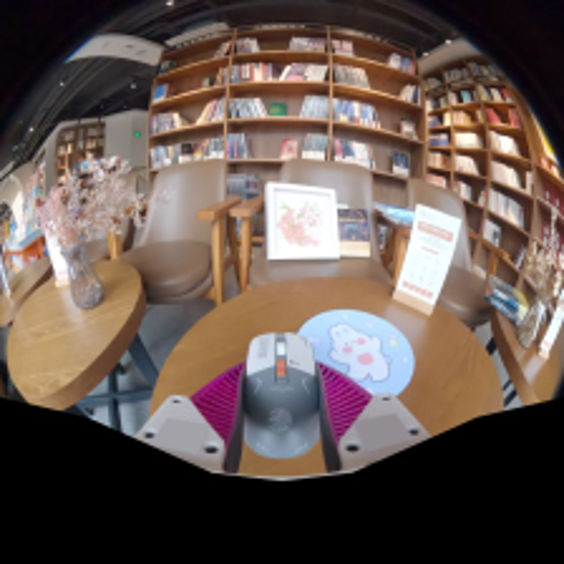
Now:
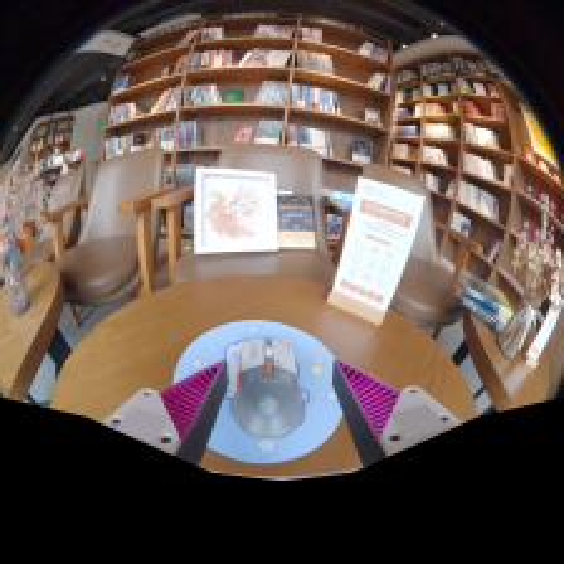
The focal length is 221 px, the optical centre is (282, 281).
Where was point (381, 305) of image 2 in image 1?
[431, 300]
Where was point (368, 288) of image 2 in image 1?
[422, 287]
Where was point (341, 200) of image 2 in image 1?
[393, 215]
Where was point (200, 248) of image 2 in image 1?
[273, 254]
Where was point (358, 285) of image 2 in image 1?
[415, 285]
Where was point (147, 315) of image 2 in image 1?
[255, 306]
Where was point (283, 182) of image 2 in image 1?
[340, 196]
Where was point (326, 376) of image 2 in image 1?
[399, 346]
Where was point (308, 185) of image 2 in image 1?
[361, 199]
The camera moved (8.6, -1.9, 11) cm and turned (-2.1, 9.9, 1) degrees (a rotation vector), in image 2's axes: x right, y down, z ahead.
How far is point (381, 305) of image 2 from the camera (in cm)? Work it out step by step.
Same point in image 1: (431, 300)
Lens distortion: too large to triangulate
Estimated depth ≈ 33.4 cm
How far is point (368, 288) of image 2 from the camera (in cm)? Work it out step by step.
Same point in image 1: (422, 287)
Lens distortion: too large to triangulate
Estimated depth ≈ 33.8 cm
